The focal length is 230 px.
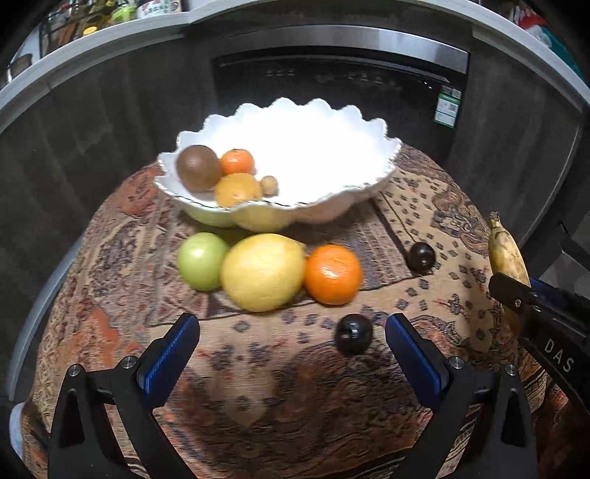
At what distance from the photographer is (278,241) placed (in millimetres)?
154

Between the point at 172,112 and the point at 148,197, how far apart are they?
0.320 meters

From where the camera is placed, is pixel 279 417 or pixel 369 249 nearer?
pixel 279 417

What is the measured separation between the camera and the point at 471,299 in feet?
0.517

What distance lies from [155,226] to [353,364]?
0.855ft

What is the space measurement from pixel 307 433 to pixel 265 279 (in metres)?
0.108

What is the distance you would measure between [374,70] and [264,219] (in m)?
0.401

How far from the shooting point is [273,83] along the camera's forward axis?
423 mm

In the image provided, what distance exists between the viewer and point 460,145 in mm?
339

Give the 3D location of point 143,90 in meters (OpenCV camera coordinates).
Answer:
(-0.335, -0.361, 0.330)

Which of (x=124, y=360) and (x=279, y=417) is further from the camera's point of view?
(x=279, y=417)

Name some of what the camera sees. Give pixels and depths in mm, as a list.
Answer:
- white scalloped bowl [331, 147]: 301 mm
- small tangerine [236, 161]: 254 mm
- yellow-orange fruit [238, 190]: 207 mm
- green apple [202, 260]: 165 mm
- brown kiwi [198, 167]: 220 mm
- small tan fruit [268, 185]: 239 mm

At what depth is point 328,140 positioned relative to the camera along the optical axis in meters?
0.306

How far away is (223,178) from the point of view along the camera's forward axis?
237 millimetres

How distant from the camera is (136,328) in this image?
0.160 metres

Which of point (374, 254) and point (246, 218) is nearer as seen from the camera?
point (246, 218)

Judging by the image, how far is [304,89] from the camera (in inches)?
16.10

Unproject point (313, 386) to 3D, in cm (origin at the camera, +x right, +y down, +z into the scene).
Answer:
(1.5, 9.2, 13.2)
